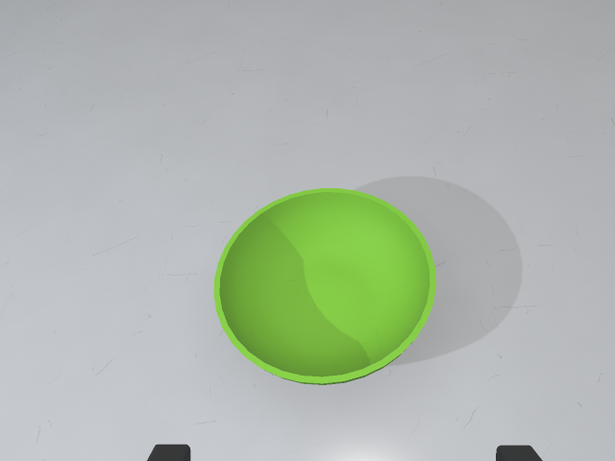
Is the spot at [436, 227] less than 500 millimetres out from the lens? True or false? True
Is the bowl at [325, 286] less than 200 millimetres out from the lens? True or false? False
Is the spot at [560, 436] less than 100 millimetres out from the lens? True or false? False
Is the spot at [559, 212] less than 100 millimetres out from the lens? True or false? False
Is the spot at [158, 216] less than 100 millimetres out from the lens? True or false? False
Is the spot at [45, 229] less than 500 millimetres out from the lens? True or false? True
